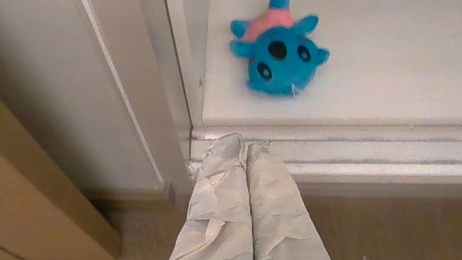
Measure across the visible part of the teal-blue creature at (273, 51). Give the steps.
Real size: about 13.9 cm
Opposite edges: (248, 68), (317, 23)
Size in pixels = sqrt((317 - 248)^2 + (68 - 23)^2) = 82 px
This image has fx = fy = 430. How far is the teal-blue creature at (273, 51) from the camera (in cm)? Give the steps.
Depth = focal length * real size / size in pixels = 430 * 13.9 / 82 = 72.9 cm
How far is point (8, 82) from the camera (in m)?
0.44
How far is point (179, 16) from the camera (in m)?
0.52
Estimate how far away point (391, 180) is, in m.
0.68
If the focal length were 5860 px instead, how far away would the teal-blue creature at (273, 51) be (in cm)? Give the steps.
Depth = focal length * real size / size in pixels = 5860 * 13.9 / 82 = 993.3 cm
